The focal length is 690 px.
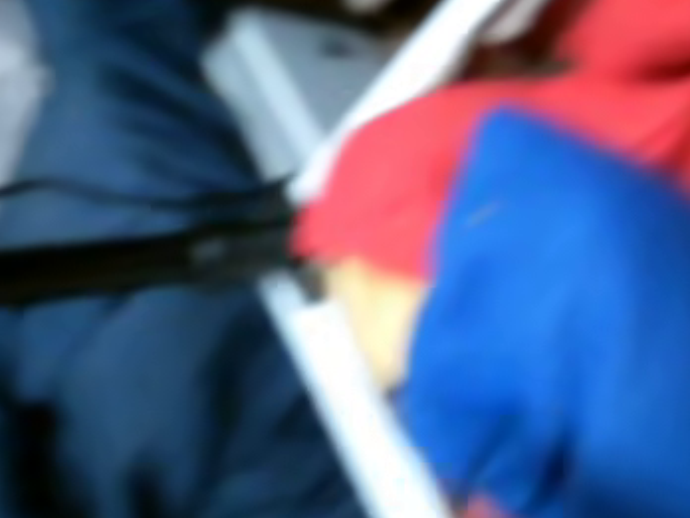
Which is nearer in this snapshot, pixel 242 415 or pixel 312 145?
pixel 242 415

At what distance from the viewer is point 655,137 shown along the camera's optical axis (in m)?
0.164

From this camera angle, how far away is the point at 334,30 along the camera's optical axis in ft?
3.270

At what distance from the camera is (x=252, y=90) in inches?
35.47

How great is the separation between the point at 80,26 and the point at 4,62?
0.590 feet

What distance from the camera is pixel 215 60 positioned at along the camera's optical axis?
0.929 meters

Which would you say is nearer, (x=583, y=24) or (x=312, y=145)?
(x=583, y=24)

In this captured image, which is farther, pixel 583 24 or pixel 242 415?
pixel 242 415

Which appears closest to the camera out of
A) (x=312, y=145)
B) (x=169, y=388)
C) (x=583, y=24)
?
(x=583, y=24)

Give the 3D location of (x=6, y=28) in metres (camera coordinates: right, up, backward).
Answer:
(-0.490, 0.333, -0.954)

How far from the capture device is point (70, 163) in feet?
2.777

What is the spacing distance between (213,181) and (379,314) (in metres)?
0.585

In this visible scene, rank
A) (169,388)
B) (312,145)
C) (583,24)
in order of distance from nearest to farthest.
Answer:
(583,24), (169,388), (312,145)

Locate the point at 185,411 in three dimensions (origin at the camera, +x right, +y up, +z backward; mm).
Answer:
(-117, -112, -510)

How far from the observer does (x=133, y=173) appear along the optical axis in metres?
0.759

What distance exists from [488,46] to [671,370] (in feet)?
0.370

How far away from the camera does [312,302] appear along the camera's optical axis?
36.2 cm

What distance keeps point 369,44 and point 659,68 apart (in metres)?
0.909

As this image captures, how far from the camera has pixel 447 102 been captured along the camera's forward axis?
190 millimetres

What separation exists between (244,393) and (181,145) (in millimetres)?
378

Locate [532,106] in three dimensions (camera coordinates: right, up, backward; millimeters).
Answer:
(49, 40, -179)

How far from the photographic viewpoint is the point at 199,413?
0.510 m

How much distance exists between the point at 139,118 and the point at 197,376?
15.86 inches
